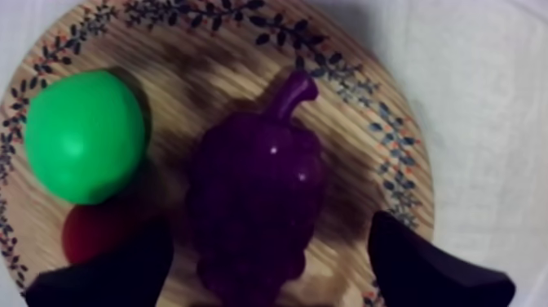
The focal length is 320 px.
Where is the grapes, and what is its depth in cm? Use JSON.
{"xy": [257, 204], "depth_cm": 12.3}
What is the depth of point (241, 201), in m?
0.123
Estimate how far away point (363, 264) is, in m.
0.175
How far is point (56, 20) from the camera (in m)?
0.148
